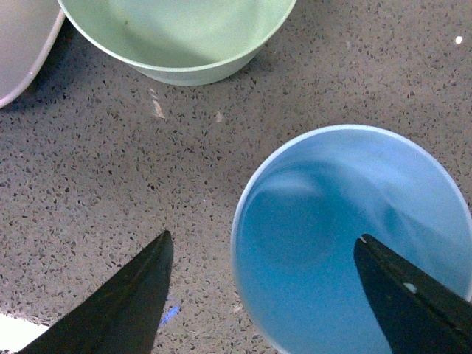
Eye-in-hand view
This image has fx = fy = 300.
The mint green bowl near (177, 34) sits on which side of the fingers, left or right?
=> Left
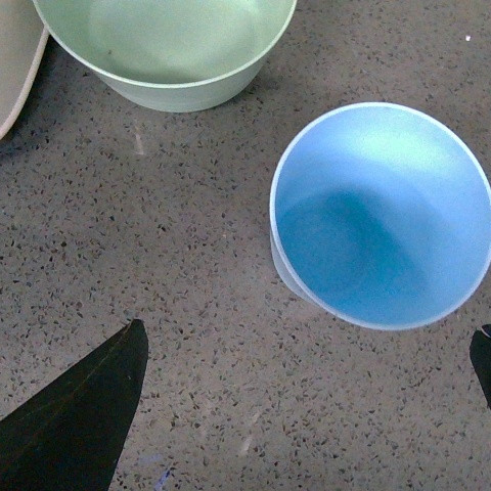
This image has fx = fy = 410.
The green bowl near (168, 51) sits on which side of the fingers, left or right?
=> Left
